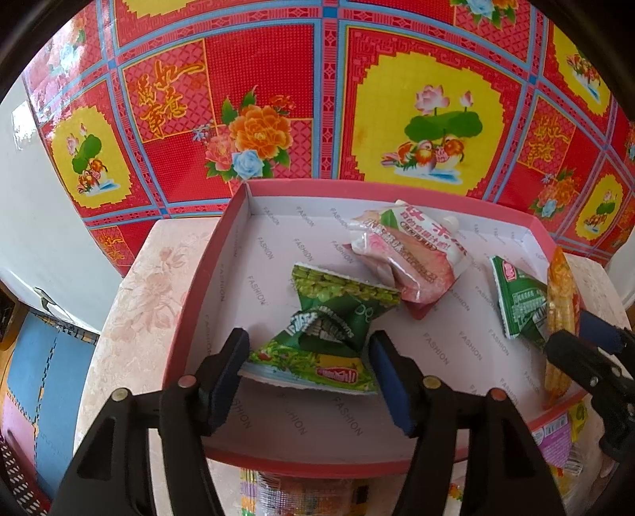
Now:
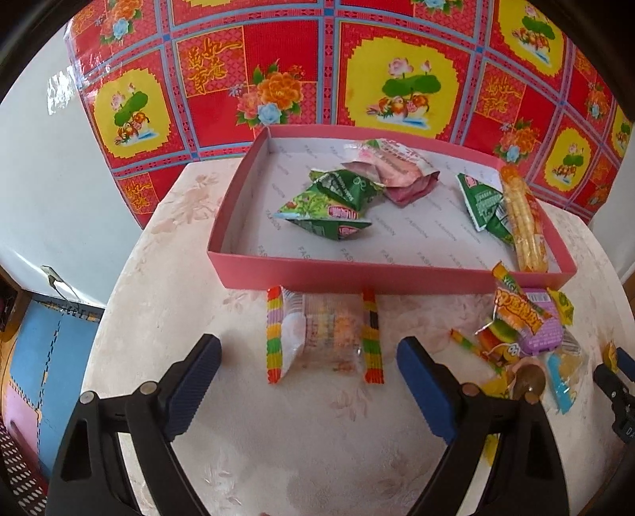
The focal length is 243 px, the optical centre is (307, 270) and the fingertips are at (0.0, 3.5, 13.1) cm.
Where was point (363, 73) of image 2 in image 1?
[379, 106]
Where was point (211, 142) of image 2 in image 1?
[180, 197]
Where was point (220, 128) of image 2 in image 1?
[188, 181]
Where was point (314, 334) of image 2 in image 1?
out of view
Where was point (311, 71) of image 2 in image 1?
[303, 103]
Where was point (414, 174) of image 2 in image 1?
[444, 282]
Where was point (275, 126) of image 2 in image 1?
[257, 182]
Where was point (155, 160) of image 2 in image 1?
[122, 213]
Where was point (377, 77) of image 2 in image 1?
[399, 112]
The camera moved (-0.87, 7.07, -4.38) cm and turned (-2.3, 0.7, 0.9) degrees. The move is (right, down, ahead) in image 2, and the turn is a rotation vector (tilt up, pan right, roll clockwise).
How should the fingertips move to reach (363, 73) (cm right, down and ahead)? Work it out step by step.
Same point in image 1: (379, 106)
Lens distortion: too large to triangulate
Depth by eye ≈ 16.1 cm
Right of the camera ≈ 5.0 cm
Down from the camera ≈ -17.7 cm
From the fingertips = (right, down, depth) − fingertips = (5.0, -17.7, 16.1) − (0.0, 3.5, 13.1) = (5.0, -21.2, 3.0) cm
Would closing now pinch that exact spot? no
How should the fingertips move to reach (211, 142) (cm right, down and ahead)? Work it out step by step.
Same point in image 1: (180, 197)
Lens distortion: too large to triangulate
Depth by eye ≈ 21.9 cm
Right of the camera ≈ -10.2 cm
Down from the camera ≈ -13.7 cm
From the fingertips = (right, down, depth) − fingertips = (-10.2, -13.7, 21.9) − (0.0, 3.5, 13.1) = (-10.2, -17.2, 8.8) cm
Would closing now pinch that exact spot? no
